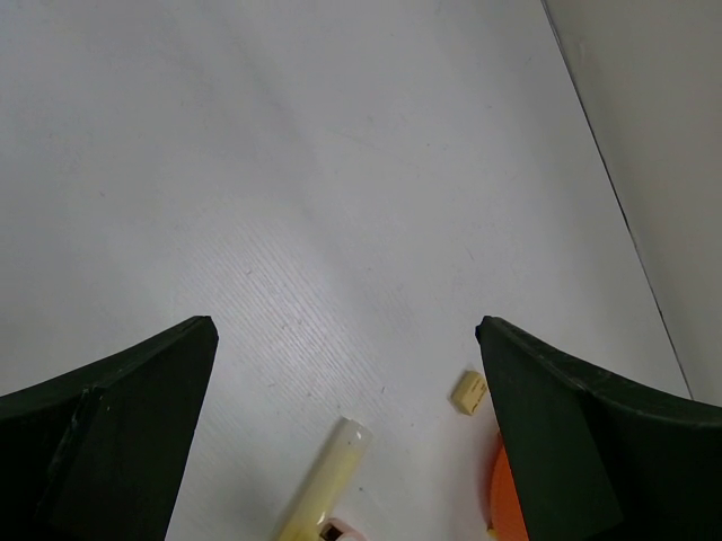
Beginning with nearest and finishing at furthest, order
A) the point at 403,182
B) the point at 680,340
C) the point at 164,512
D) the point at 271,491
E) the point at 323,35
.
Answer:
the point at 164,512, the point at 271,491, the point at 323,35, the point at 403,182, the point at 680,340

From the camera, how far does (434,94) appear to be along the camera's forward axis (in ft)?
1.237

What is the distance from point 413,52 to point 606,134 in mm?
320

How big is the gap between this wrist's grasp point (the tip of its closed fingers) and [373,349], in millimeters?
189

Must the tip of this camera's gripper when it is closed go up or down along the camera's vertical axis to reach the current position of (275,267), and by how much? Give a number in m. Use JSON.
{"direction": "up", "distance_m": 0.022}

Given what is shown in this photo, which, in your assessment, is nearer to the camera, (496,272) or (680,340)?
(496,272)

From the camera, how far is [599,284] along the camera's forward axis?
534 mm

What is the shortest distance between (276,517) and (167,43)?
299mm

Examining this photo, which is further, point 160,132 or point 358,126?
point 358,126

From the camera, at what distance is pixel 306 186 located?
0.994 feet

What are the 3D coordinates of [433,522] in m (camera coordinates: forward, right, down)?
(0.365, 0.058, 0.205)

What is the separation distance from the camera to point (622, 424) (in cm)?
6.8

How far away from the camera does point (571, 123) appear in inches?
19.84

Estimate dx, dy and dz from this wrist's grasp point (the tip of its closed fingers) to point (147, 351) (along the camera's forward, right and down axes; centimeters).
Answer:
(-4.0, -4.8, 0.2)

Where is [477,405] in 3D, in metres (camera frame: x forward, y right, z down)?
(0.381, 0.098, 0.111)

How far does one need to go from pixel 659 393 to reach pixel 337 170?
0.268m

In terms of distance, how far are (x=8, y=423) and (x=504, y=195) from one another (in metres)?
0.425

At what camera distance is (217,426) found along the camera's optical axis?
26.4 cm

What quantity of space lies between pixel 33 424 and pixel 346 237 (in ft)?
0.856

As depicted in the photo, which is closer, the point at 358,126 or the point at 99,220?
the point at 99,220

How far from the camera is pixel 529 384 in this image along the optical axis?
4.16 inches

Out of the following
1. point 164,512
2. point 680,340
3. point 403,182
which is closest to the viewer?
point 164,512

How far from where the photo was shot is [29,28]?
0.708ft

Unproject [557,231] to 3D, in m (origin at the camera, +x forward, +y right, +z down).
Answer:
(0.483, 0.213, -0.050)

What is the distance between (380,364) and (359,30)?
25.4 cm

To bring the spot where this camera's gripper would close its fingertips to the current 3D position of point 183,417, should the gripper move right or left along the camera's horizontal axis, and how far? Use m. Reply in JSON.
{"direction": "left", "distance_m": 0.045}

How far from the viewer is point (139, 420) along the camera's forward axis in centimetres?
10.1
